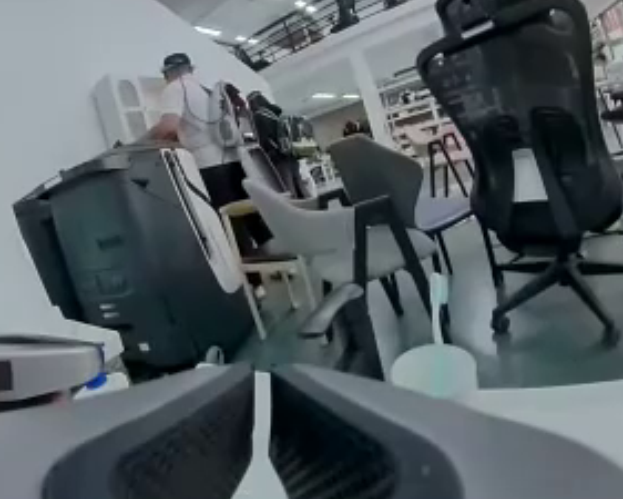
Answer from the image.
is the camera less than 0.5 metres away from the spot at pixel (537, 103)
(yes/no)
no
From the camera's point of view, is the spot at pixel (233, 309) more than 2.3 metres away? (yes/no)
no
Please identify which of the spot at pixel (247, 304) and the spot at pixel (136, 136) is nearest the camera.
spot at pixel (247, 304)
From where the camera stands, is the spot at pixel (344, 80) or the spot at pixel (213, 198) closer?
spot at pixel (213, 198)
